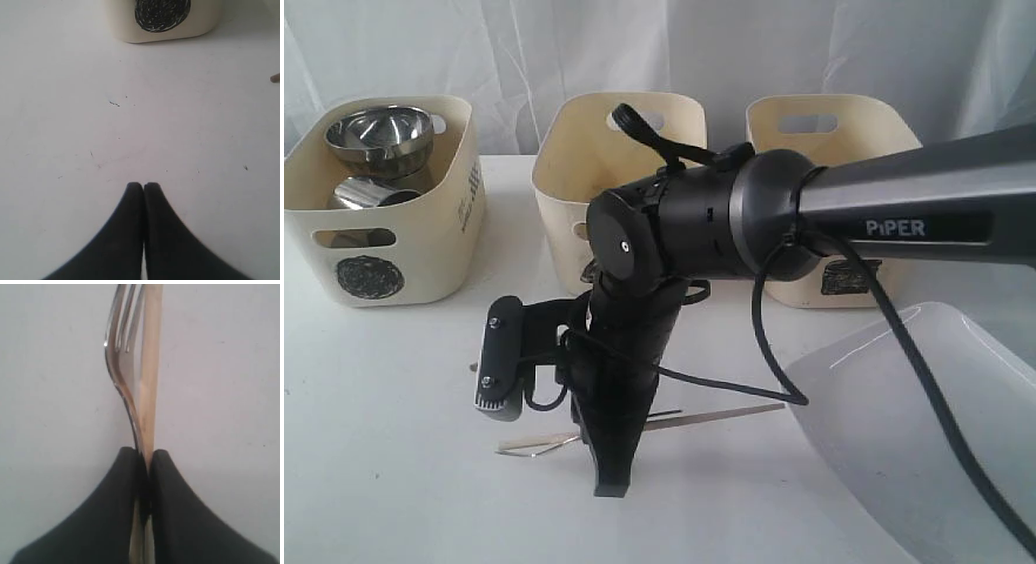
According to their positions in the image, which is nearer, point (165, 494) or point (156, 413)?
point (165, 494)

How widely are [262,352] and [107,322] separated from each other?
0.088m

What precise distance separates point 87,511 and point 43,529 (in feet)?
0.335

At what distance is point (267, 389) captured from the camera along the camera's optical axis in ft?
0.541

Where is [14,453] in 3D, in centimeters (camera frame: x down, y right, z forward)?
(1.6, -6.7, 15.7)

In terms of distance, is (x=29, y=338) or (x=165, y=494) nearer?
(x=165, y=494)

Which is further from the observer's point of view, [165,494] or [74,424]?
[74,424]

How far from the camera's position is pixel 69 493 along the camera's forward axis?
6.43 inches

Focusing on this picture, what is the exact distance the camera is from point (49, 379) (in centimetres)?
15.2

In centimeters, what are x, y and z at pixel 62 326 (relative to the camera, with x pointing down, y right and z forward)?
(-5.1, -4.0, 14.8)

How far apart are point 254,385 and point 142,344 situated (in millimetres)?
68

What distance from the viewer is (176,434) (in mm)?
164

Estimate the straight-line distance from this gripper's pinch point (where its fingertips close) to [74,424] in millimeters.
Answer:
59

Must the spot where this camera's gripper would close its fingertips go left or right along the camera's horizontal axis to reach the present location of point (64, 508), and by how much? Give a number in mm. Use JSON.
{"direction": "left", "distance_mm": 44}

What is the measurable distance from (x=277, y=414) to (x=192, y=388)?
0.054 m

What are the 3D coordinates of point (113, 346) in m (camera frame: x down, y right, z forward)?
(-0.041, -0.014, 0.149)

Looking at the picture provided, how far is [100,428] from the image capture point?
15.9cm

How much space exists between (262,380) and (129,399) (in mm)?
78

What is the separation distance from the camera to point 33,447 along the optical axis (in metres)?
0.158

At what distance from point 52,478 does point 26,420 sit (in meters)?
0.035

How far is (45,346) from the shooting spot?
14.9 centimetres

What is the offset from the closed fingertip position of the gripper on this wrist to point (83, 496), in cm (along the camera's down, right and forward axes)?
(1.4, -3.4, 4.3)

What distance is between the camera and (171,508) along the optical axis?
0.080m

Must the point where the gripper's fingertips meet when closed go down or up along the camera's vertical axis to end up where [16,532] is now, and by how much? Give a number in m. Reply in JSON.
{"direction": "down", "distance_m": 0.033}

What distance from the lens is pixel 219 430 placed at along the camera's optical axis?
167 millimetres
